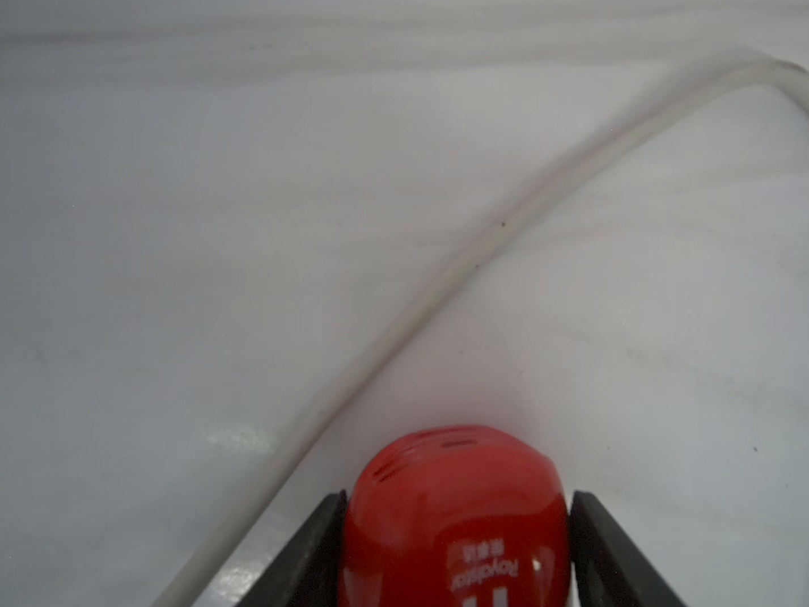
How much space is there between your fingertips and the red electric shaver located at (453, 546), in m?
My estimate: 0.027 metres.
